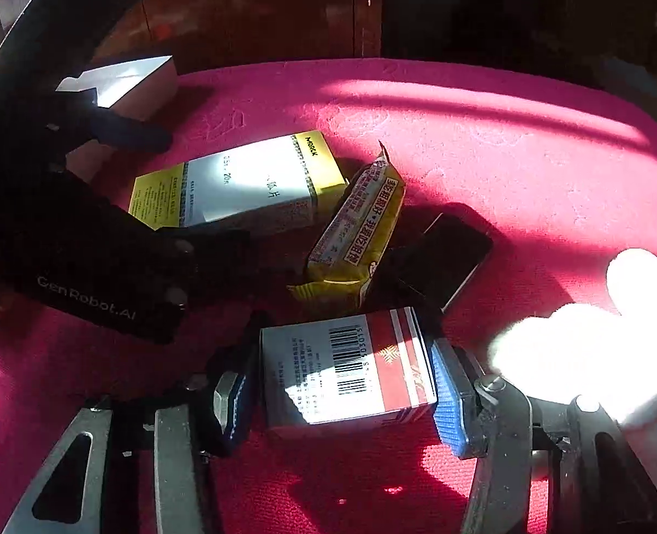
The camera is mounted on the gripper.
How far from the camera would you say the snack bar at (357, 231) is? 12.3 cm.
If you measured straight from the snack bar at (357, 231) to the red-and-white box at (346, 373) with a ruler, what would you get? 5.4 cm.
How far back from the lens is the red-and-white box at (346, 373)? 9.1 cm.
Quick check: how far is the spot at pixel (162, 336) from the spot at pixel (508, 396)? 10.6 cm.
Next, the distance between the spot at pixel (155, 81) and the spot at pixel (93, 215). 22.3 cm.
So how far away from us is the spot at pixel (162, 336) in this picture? 10.3 cm.
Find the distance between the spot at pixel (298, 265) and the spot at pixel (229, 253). 3.1 cm.
